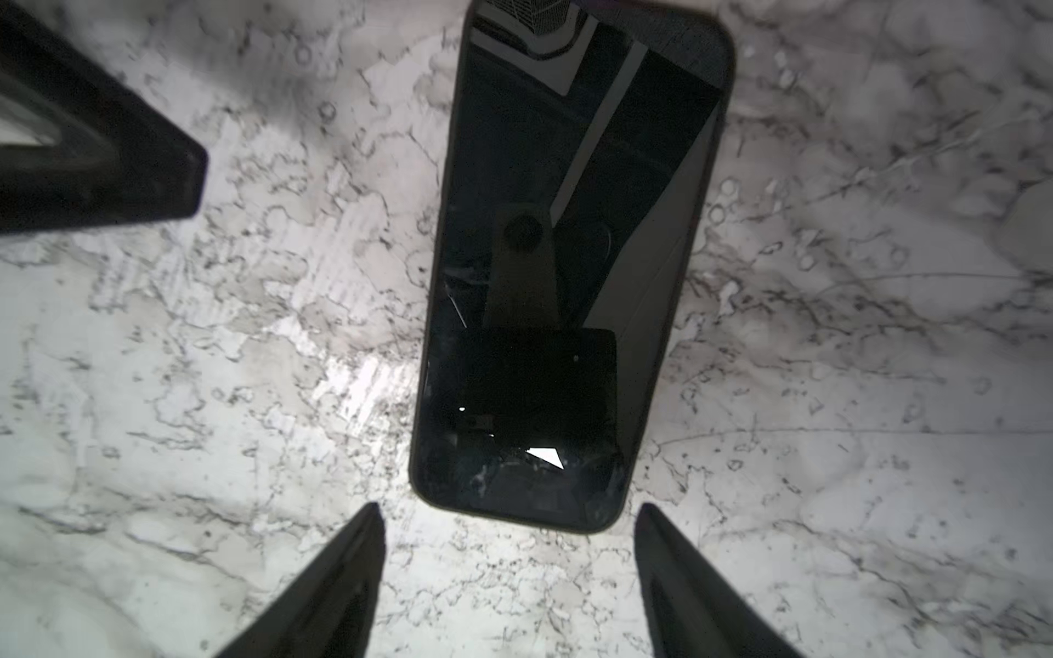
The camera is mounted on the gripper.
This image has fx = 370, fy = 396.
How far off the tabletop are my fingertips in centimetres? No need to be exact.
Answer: 4 centimetres
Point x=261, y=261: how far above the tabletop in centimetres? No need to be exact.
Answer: 0 centimetres
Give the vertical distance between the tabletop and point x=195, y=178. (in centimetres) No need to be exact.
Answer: 4 centimetres
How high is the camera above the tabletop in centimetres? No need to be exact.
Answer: 12 centimetres
